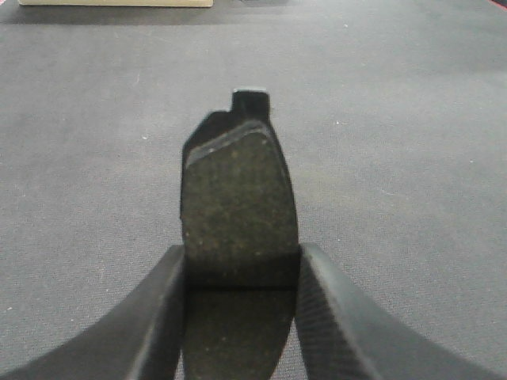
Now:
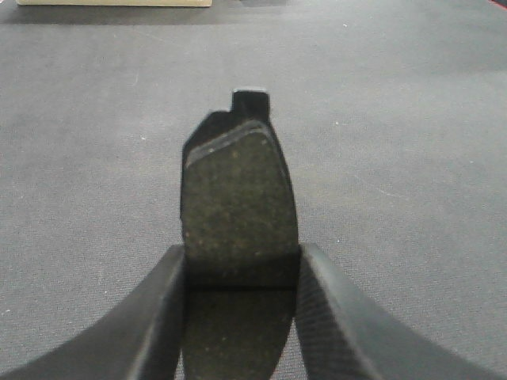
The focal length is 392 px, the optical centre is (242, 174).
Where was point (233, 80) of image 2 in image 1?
[233, 80]
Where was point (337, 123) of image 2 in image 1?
[337, 122]
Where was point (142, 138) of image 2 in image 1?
[144, 137]
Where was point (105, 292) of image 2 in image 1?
[107, 290]
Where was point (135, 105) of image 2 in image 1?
[136, 105]
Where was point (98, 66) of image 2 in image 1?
[100, 66]
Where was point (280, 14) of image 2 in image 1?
[280, 14]
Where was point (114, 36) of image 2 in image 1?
[115, 36]
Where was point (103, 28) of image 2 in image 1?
[104, 28]
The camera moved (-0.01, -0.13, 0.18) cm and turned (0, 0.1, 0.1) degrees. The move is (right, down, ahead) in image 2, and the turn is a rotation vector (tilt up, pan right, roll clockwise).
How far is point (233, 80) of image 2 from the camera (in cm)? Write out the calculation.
Same point in image 1: (233, 80)
Lens distortion: small
With the camera's turn undone = (233, 80) rotated by (0, -0.1, -0.1) degrees = (232, 80)
Disparity in x = 232 - 233 = -1 px, too small to triangulate
Estimated depth ≈ 66.6 cm
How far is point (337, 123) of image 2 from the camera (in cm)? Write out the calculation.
Same point in image 1: (337, 122)
Lens distortion: small
With the camera's turn undone = (337, 122) rotated by (0, -0.1, -0.1) degrees = (336, 122)
Disparity in x = 336 - 337 = -1 px, too small to triangulate
Estimated depth ≈ 57.1 cm
